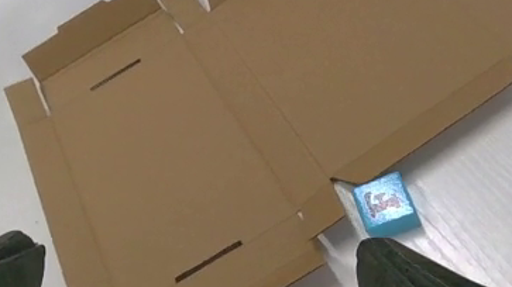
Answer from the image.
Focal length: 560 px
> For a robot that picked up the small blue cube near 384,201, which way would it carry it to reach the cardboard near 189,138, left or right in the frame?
left
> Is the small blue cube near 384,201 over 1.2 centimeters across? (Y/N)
Y
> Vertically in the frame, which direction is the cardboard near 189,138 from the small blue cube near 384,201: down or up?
up
